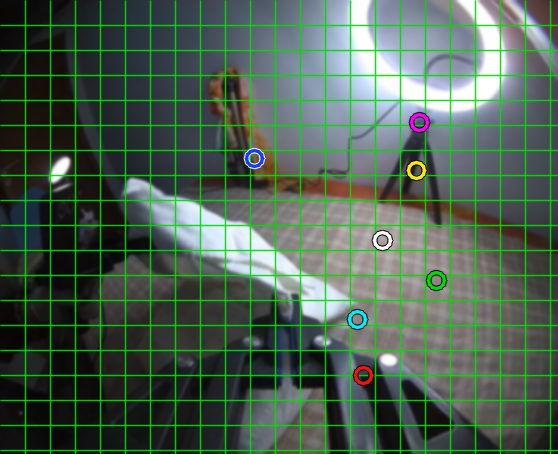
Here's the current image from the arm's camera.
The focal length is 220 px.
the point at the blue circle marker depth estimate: 554 millimeters
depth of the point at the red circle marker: 63 millimeters
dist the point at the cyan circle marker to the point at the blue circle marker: 474 millimeters
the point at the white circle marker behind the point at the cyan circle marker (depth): 91 millimeters
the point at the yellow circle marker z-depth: 401 millimeters
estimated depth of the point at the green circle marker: 264 millimeters
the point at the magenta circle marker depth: 280 millimeters
